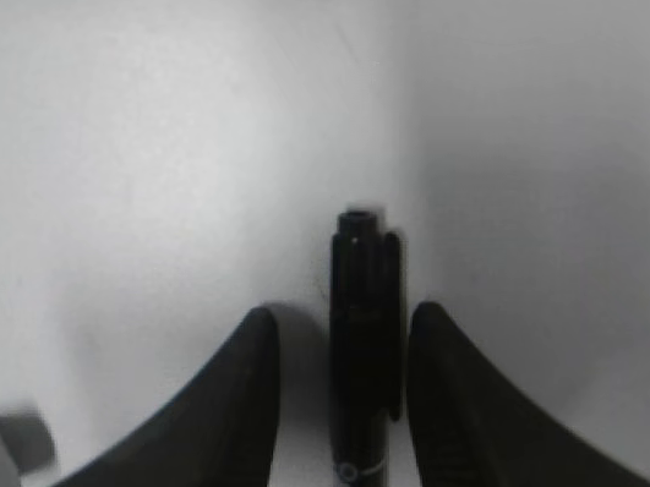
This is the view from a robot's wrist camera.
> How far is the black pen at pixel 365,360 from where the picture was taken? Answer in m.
0.111 m
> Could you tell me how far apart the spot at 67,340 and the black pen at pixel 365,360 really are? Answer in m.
0.058 m
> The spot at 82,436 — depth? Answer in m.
0.126 m
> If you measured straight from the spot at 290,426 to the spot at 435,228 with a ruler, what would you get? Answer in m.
0.051 m
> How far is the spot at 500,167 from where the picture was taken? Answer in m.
0.112 m
